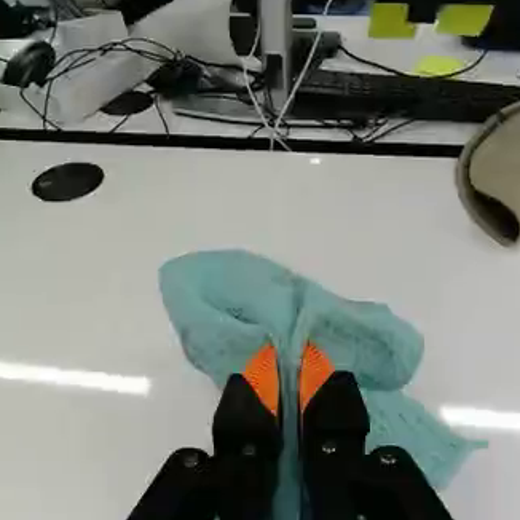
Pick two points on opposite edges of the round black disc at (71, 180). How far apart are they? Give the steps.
Actual size: about 9.1 cm
Opposite edges: (31, 185), (103, 177)
Size in the image = sqrt((103 - 31)^2 + (185 - 177)^2) = 72 px
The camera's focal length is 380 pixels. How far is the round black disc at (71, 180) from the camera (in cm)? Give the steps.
Depth = focal length * actual size / size in the image = 380 * 9.1 / 72 = 48.0 cm
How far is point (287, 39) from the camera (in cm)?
52.3
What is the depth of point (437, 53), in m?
0.764
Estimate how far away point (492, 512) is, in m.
0.253
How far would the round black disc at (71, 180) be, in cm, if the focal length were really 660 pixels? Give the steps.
Depth = focal length * actual size / size in the image = 660 * 9.1 / 72 = 83.4 cm
